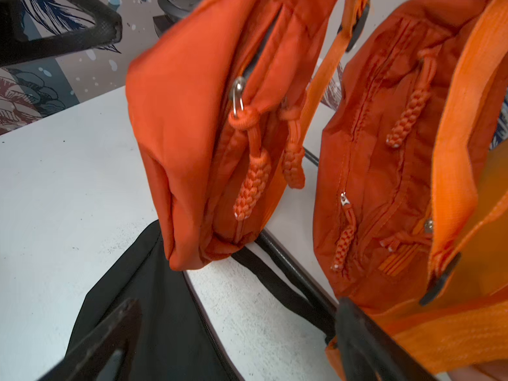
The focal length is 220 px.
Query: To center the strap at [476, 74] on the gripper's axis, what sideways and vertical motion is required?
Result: Approximately 140 mm right and 84 mm up.
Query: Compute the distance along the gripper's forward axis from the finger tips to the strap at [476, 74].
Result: Around 81 mm to go.
